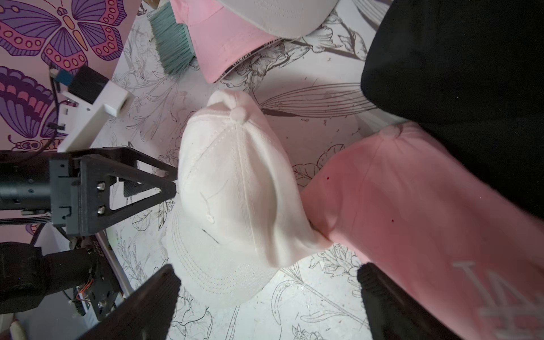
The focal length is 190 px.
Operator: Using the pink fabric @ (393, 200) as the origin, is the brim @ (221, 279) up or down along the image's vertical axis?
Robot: down
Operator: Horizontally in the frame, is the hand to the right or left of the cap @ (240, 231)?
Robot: right
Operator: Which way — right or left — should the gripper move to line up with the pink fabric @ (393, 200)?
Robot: right
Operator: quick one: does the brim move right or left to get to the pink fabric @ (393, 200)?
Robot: right
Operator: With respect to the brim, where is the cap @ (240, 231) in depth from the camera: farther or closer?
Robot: closer
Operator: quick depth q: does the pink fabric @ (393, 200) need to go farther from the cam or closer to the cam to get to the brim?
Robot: farther
